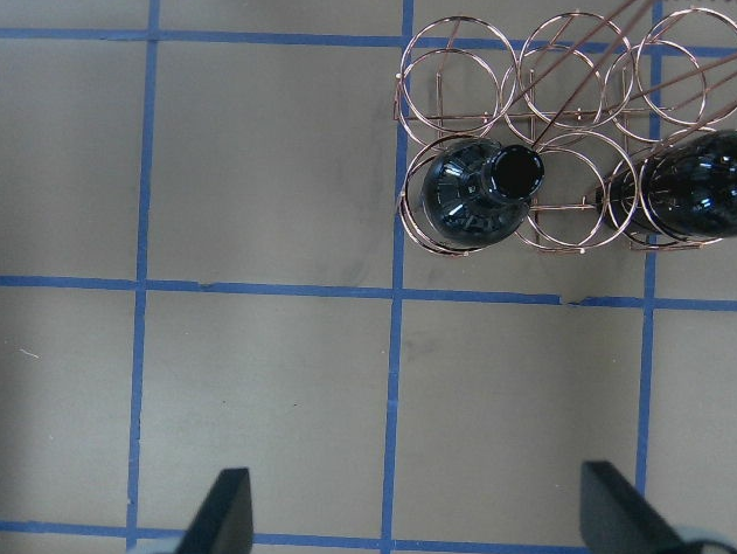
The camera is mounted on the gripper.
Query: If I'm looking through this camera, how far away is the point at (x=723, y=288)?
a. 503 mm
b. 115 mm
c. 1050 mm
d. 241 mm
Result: a.
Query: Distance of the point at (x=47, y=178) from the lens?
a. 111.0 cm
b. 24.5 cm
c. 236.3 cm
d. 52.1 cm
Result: d.
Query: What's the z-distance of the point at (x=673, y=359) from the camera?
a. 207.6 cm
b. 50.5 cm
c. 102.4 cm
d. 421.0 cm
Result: b.
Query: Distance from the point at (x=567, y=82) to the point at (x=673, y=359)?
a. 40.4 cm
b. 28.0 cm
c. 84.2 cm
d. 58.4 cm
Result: b.
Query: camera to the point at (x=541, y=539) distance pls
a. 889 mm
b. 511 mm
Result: b.
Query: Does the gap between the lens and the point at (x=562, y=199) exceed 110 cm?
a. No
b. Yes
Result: a.
